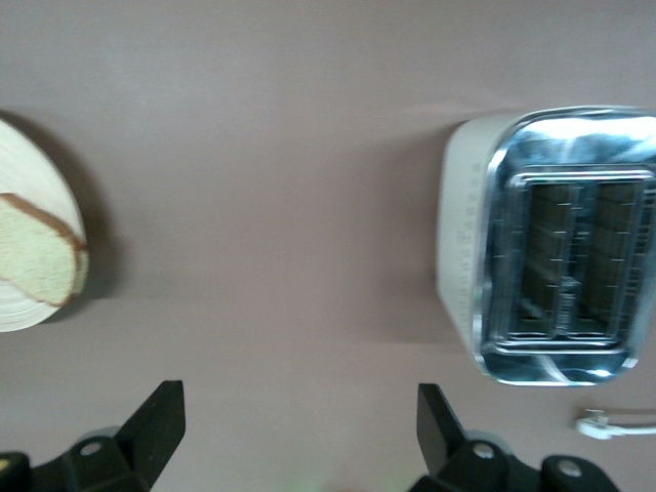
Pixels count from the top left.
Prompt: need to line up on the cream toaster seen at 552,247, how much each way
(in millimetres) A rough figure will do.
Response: Right by 208 mm, up by 39 mm.

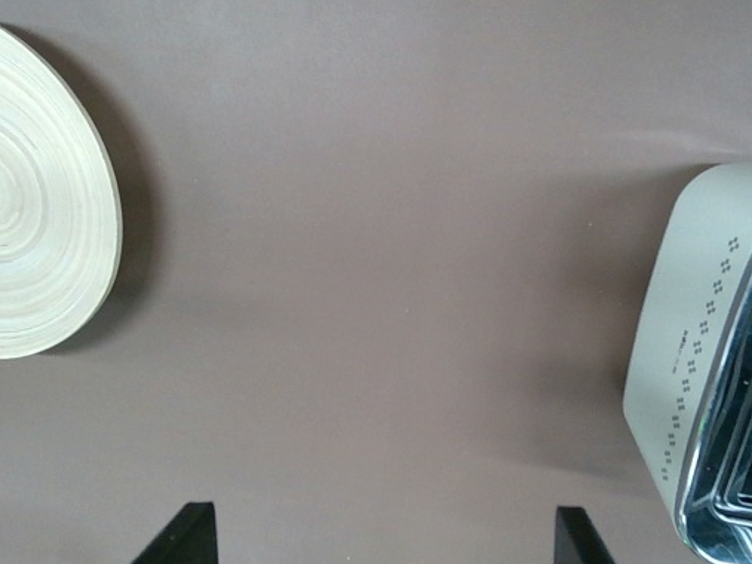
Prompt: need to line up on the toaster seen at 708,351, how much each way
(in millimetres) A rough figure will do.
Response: Right by 180 mm, up by 14 mm.

